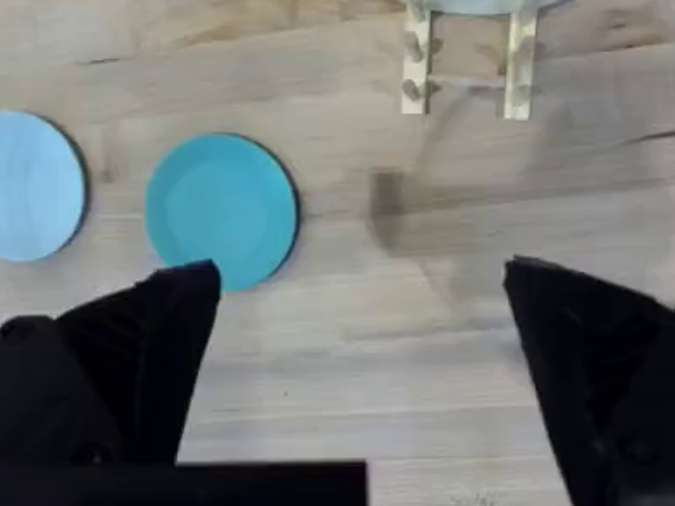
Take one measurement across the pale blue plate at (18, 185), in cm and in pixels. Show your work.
Physical span ≈ 11.5 cm
Opposite edges: (17, 112), (17, 260)
Span in the image = 260 - 112 = 148 px
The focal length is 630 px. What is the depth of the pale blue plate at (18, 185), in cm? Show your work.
Depth = focal length × physical span / span in the image = 630 × 11.5 / 148 = 49.0 cm
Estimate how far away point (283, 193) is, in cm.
44.7
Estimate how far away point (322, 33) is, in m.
0.44
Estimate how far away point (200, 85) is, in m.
0.46
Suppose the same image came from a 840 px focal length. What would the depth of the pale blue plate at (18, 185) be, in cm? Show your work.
Depth = focal length × physical span / span in the image = 840 × 11.5 / 148 = 65.3 cm
